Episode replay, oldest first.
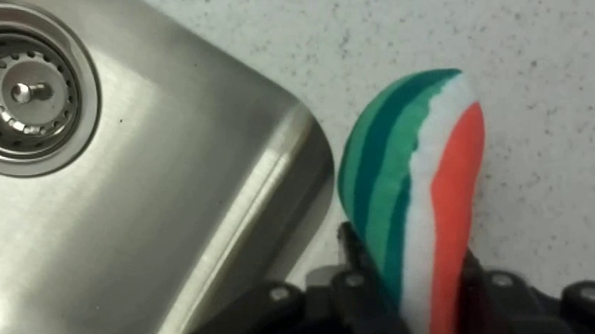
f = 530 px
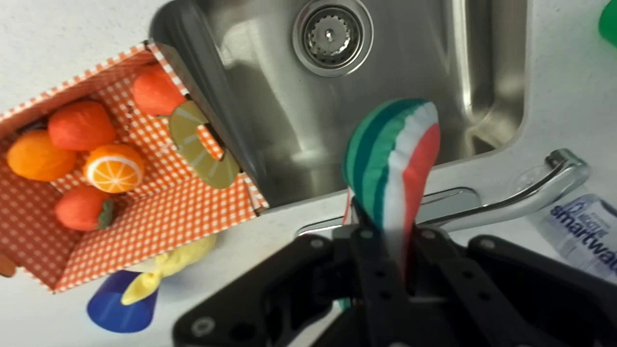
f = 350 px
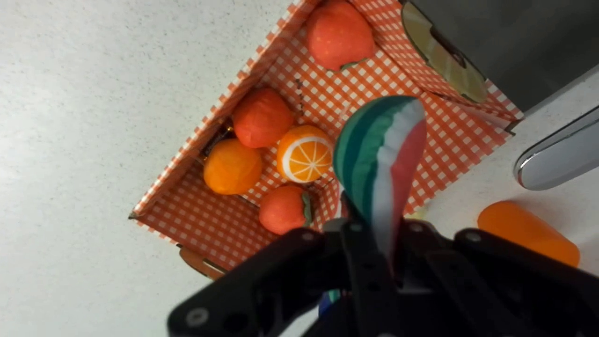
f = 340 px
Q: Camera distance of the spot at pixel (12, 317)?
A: Approx. 510 mm.
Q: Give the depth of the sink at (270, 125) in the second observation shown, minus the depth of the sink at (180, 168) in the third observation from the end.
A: 203 mm.
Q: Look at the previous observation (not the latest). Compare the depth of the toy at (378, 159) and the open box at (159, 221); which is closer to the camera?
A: The toy.
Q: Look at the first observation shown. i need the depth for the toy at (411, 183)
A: Approx. 137 mm.
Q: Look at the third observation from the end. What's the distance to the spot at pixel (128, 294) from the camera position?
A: Approx. 381 mm.
